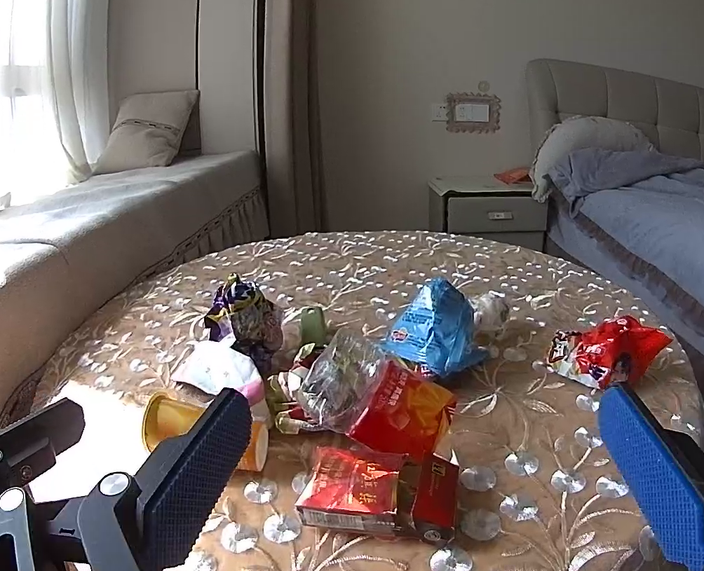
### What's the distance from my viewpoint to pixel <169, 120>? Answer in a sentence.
The depth at pixel <169, 120> is 4.9 ft.

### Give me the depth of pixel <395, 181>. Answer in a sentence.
The distance between the camera and pixel <395, 181> comes out to 6.7 ft.

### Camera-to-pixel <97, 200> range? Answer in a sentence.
The distance between the camera and pixel <97, 200> comes out to 2.6 ft.

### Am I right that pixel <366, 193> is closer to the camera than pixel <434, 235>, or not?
No

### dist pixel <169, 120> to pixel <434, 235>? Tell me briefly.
Straight-line distance, pixel <169, 120> to pixel <434, 235>: 4.1 ft.

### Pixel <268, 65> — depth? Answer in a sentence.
Along the camera's viewing axis, pixel <268, 65> is 4.7 ft out.

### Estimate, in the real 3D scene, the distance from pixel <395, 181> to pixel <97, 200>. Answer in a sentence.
As the crow flies, pixel <395, 181> to pixel <97, 200> is 5.0 ft.

